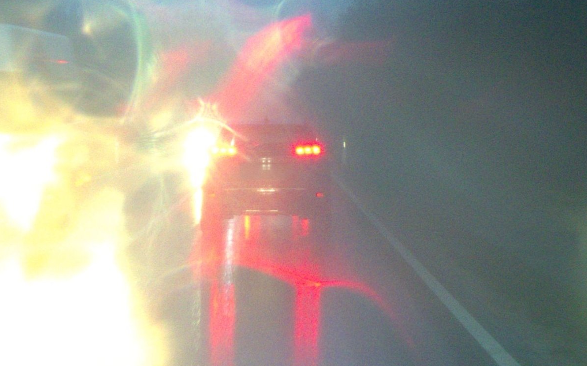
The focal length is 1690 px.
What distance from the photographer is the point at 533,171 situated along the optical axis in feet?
37.1

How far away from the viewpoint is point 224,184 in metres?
21.3

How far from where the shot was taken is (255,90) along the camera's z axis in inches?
837

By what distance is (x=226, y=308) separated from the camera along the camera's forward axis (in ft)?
70.1

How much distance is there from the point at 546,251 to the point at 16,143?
7684mm

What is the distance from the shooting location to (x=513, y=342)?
11.6 meters

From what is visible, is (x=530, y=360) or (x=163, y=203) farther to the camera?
(x=163, y=203)

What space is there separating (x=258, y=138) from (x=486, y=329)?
906 cm

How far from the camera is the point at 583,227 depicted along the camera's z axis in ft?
36.9

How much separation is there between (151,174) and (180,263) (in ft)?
3.82

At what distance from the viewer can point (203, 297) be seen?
2129 cm

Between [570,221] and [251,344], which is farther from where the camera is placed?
[251,344]

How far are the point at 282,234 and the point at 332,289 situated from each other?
3.05 feet

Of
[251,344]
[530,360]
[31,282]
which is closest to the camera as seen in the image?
[530,360]

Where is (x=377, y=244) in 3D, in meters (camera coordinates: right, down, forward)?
(1.06, 0.76, 21.15)

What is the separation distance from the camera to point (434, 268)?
17.6 metres

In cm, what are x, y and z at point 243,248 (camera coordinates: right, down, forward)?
(-64, 83, 2141)

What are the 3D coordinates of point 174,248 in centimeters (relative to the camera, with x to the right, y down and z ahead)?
(-149, 81, 2124)

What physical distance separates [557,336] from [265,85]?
10.1 meters

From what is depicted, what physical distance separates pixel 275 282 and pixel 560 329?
28.6ft

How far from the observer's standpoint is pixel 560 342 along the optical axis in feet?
40.6

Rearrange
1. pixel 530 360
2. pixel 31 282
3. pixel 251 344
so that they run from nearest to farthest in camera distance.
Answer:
1. pixel 530 360
2. pixel 31 282
3. pixel 251 344

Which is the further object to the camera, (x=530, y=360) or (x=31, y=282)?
(x=31, y=282)
